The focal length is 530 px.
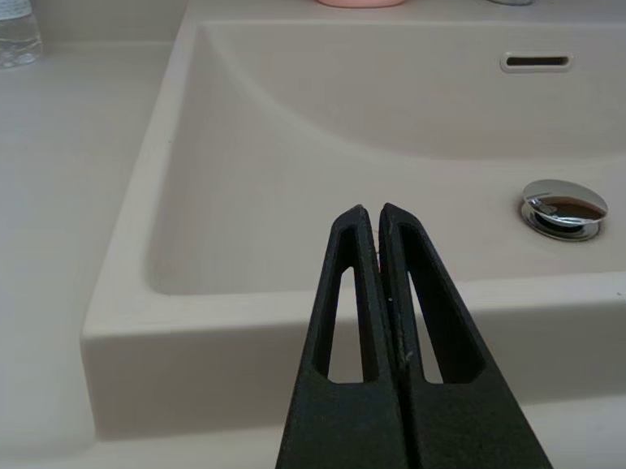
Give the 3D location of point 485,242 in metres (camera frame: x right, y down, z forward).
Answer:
(0.128, 0.006, 0.385)

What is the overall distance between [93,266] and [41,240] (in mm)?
41

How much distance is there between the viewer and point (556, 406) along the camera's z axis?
0.209 metres

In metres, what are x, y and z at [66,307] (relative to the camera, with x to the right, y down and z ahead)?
(-0.115, 0.035, 0.248)

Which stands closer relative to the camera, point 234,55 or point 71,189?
point 71,189

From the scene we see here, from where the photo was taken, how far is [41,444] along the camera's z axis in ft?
0.634

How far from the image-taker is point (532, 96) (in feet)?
1.537

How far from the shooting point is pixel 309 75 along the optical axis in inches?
17.44

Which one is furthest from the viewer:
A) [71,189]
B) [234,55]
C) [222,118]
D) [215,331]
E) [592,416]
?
[234,55]

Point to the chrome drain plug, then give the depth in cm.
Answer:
(563, 208), 41.1 cm

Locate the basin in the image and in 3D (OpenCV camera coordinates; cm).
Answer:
[376, 150], at (5.7, -7.4, 47.0)

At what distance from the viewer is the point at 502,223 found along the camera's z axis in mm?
410

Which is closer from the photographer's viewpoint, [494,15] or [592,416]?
[592,416]

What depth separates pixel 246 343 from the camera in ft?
0.564

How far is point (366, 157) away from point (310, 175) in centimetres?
7.5

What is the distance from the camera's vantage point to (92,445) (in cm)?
19.3

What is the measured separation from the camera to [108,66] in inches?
18.80

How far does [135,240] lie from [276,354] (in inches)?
2.46

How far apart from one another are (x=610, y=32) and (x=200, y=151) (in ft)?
1.265
